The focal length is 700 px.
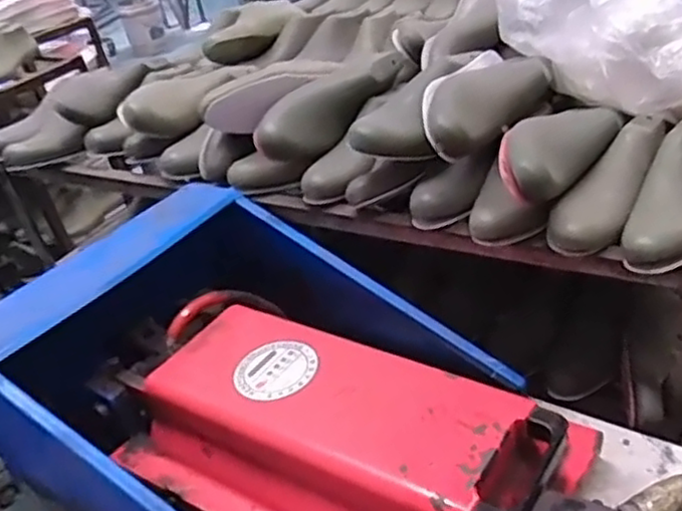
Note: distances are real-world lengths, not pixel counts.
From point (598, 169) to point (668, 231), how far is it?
12.3cm

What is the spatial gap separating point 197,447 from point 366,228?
13.75 inches

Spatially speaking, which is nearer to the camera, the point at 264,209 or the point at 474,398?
the point at 474,398

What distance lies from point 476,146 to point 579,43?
19.9 cm

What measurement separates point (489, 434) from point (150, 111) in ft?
2.330

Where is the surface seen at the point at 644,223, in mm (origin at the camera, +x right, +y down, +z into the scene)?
(346, -37, 767)

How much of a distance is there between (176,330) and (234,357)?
115 mm

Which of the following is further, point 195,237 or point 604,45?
point 195,237

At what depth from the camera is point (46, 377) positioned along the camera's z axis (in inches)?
34.42

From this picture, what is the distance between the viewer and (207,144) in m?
1.079

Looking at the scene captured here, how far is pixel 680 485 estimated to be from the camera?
2.158ft

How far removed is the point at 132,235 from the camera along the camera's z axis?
955 mm

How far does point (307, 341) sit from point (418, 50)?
55.3 cm

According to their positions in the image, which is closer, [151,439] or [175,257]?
[151,439]

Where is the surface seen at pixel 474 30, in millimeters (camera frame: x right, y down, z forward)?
(207, -344, 1061)

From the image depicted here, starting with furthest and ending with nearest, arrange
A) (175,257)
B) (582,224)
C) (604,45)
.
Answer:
(175,257) → (604,45) → (582,224)

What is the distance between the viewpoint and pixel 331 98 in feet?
3.286

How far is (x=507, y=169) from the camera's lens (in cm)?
76.1

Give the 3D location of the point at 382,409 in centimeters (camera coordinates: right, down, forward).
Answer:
(4.5, 16.2, 73.6)

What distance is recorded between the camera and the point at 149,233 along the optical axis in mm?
950

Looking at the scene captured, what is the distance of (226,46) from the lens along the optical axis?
1315 mm

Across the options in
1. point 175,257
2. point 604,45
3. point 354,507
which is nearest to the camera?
point 354,507

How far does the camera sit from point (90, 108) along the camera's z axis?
48.28 inches
